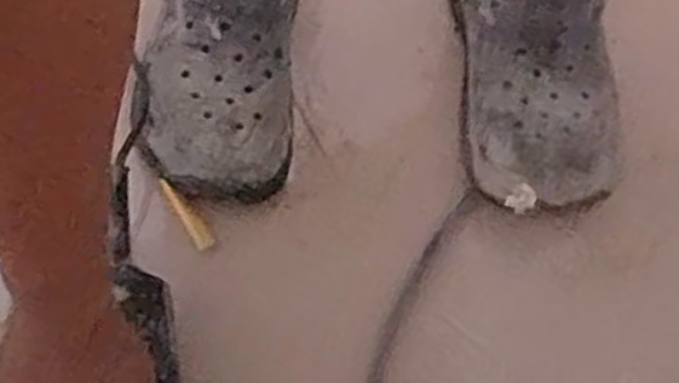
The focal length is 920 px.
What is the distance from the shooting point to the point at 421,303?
596 millimetres

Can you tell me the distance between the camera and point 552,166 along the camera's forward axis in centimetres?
60.5

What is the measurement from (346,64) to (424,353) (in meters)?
0.22

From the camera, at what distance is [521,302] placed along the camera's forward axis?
1.975ft

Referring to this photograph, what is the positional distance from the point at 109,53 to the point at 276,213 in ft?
1.03

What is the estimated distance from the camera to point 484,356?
0.59 meters

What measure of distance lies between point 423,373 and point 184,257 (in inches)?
6.53

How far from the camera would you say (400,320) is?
1.942ft

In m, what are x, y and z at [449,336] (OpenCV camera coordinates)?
(0.067, 0.090, 0.589)

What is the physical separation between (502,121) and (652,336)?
0.16 meters

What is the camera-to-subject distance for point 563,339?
0.59 metres

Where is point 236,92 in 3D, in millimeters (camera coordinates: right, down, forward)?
(-68, -65, 598)

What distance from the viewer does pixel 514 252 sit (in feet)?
2.01

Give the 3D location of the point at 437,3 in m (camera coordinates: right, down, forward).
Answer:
(0.075, -0.148, 0.718)

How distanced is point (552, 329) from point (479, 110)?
14.8 cm

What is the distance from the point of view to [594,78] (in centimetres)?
64.3

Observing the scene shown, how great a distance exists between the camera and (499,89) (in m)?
0.62

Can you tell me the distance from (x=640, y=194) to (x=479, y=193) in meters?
0.12
